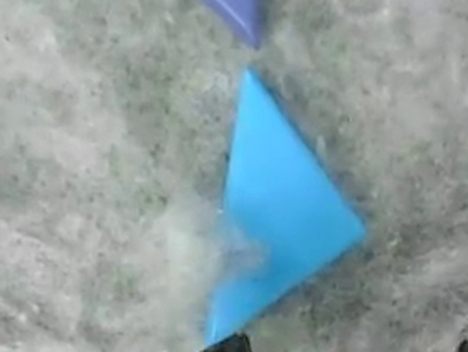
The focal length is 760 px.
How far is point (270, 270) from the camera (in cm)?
13.0
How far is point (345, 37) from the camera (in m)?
0.129
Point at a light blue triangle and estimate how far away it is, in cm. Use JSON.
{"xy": [285, 204], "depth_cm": 12.9}
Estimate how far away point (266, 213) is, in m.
0.129
